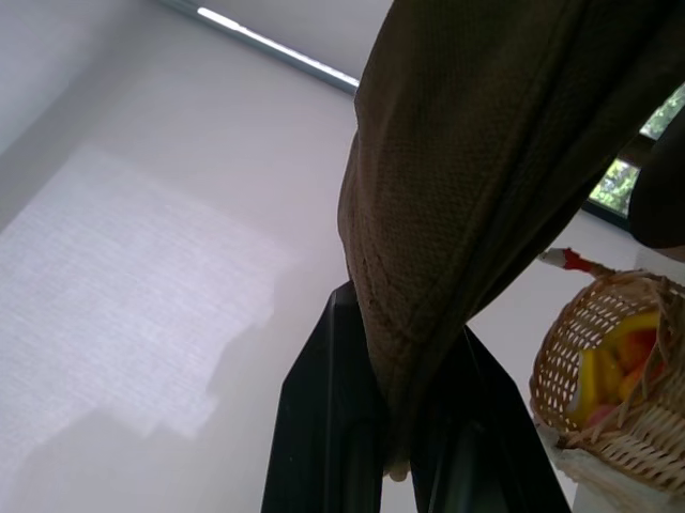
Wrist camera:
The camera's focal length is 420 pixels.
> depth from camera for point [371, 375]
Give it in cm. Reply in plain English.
6.3cm or so.
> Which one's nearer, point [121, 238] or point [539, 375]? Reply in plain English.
The closer one is point [539, 375].
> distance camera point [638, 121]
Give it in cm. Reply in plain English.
6.2cm, roughly.
